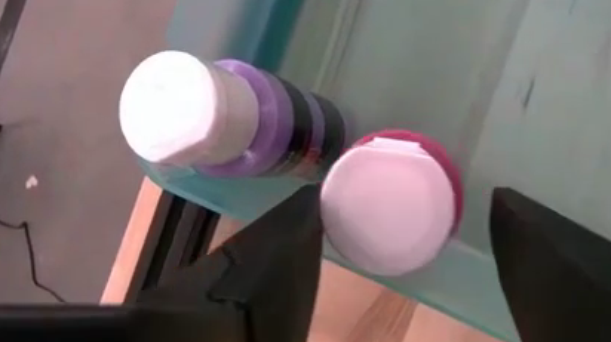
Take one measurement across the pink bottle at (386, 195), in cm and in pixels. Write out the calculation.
True span ≈ 2.5 cm
Edge pixels: (344, 153), (440, 249)
Span in pixels = sqrt((440 - 344)^2 + (249 - 153)^2) = 136 px
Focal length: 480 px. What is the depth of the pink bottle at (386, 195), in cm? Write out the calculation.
Distance = focal length * true span / span in pixels = 480 * 2.5 / 136 = 8.8 cm
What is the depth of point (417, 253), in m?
0.088
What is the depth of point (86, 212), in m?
1.237
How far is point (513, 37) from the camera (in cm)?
18.6
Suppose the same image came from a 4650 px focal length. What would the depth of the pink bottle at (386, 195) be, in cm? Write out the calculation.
Distance = focal length * true span / span in pixels = 4650 * 2.5 / 136 = 85.5 cm
